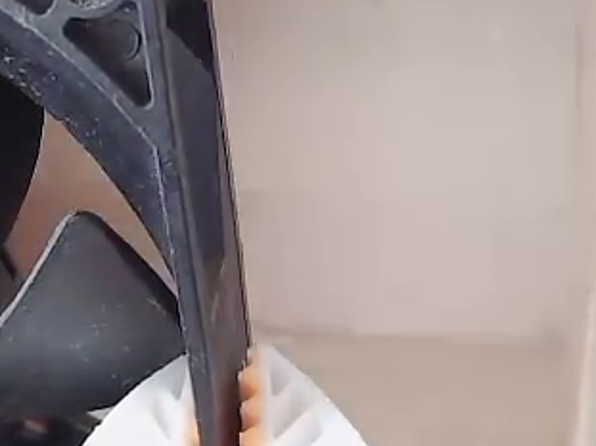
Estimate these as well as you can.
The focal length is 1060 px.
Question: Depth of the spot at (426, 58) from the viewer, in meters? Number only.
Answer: 0.271

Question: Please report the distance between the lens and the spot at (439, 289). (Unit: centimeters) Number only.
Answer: 28.1

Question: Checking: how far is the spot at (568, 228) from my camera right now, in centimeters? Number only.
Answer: 26.9

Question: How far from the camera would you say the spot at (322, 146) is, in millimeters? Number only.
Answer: 282

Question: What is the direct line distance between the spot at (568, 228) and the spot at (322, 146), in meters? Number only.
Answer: 0.069

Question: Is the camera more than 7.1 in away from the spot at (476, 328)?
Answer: Yep.

